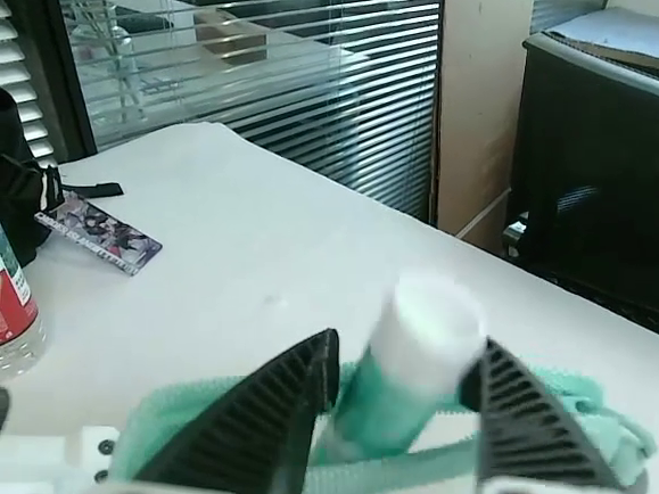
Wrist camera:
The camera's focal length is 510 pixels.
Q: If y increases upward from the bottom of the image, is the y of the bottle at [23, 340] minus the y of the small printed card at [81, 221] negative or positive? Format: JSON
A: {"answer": "negative"}
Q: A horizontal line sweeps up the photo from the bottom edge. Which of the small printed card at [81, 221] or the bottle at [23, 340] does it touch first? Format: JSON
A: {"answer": "the bottle"}
